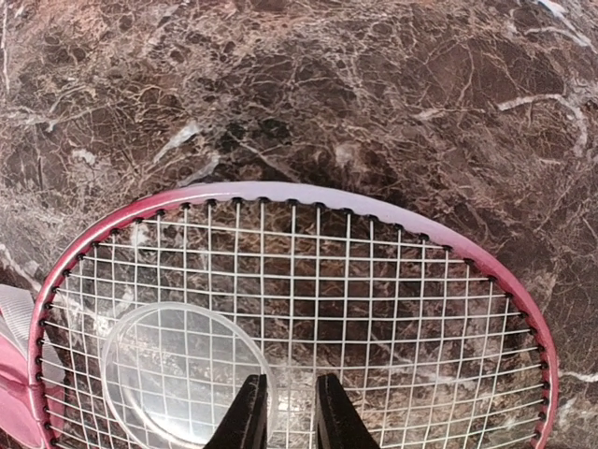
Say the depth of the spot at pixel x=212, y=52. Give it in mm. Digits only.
116
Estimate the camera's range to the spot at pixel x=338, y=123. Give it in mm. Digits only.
114
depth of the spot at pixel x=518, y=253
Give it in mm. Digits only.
110
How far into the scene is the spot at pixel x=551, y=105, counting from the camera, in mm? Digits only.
105
